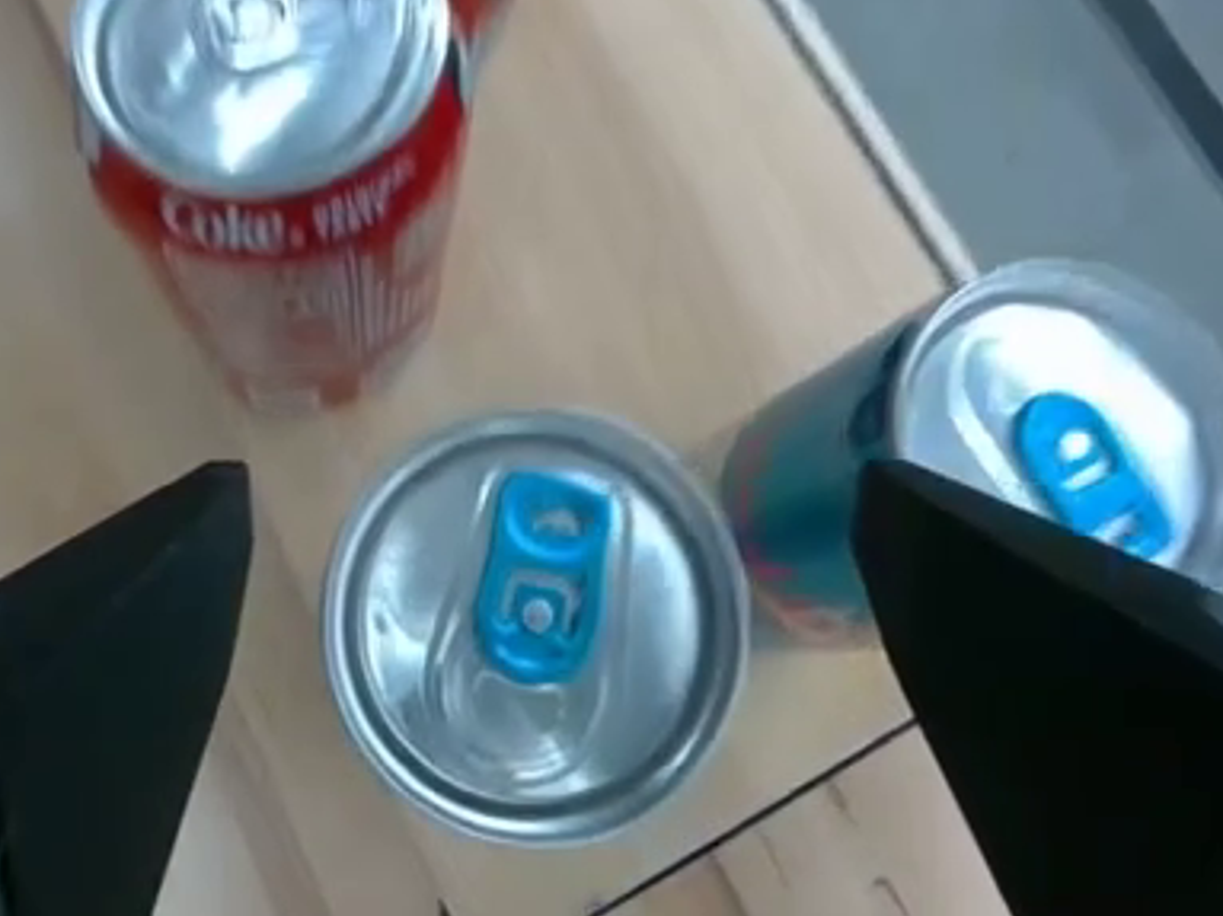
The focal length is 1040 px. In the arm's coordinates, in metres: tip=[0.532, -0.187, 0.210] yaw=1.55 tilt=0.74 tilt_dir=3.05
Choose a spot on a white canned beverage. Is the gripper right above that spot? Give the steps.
White canned beverage: pixel (538, 595)
Going straight down, the gripper lands at: (554, 544)
Gap right in the picture ≈ -0.002 m
Gap up in the picture ≈ -0.006 m
Picture right, in the arm's axes = (cos(yaw), sin(yaw)) = (cos(1.55), sin(1.55)) = (0.021, 1.000)
Picture up, in the arm's axes = (-sin(yaw), cos(yaw)) = (-1.000, 0.021)
Move = gap right × picture right + gap up × picture up = -0.002 × (0.021, 1.000) + (-0.006) × (-1.000, 0.021) = (0.006, -0.002) m
Target = tip + move = (0.532, -0.187) + (0.006, -0.002) = (0.538, -0.189) m
Length of the move = √(0.006² + (-0.002)²) = 0.006 m
Lined up (within 0.02 m)? 0.006 < 0.02, so yes
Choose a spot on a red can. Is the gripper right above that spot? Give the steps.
Red can: pixel (269, 59)
Going straight down, the gripper lands at: (554, 544)
Gap right in the picture ≈ -0.039 m
Gap up in the picture ≈ 0.071 m
Picture right, in the arm's axes = (cos(yaw), sin(yaw)) = (cos(1.55), sin(1.55)) = (0.021, 1.000)
Picture up, in the arm's axes = (-sin(yaw), cos(yaw)) = (-1.000, 0.021)
Move = gap right × picture right + gap up × picture up = -0.039 × (0.021, 1.000) + 0.071 × (-1.000, 0.021) = (-0.072, -0.038) m
Target = tip + move = (0.532, -0.187) + (-0.072, -0.038) = (0.460, -0.225) m
Length of the move = √((-0.072)² + (-0.038)²) = 0.081 m
Lined up (within 0.02 m)? 0.081 ≥ 0.02, so no
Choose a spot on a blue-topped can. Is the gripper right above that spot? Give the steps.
Blue-topped can: pixel (1048, 387)
Going straight down, the gripper lands at: (554, 544)
Gap right in the picture ≈ 0.070 m
Gap up in the picture ≈ 0.022 m
Picture right, in the arm's axes = (cos(yaw), sin(yaw)) = (cos(1.55), sin(1.55)) = (0.021, 1.000)
Picture up, in the arm's axes = (-sin(yaw), cos(yaw)) = (-1.000, 0.021)
Move = gap right × picture right + gap up × picture up = 0.070 × (0.021, 1.000) + 0.022 × (-1.000, 0.021) = (-0.021, 0.070) m
Target = tip + move = (0.532, -0.187) + (-0.021, 0.070) = (0.511, -0.117) m
Length of the move = √((-0.021)² + 0.070²) = 0.073 m
Lined up (within 0.02 m)? 0.073 ≥ 0.02, so no
